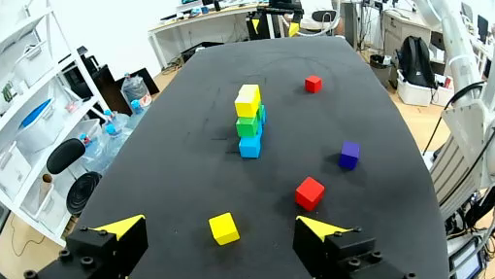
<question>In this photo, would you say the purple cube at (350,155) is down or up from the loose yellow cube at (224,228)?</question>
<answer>up</answer>
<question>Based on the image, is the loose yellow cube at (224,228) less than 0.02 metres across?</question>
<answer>no</answer>
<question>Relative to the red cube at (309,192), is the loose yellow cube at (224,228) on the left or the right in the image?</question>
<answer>left</answer>
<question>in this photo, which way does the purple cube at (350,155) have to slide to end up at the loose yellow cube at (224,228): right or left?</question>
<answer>left</answer>
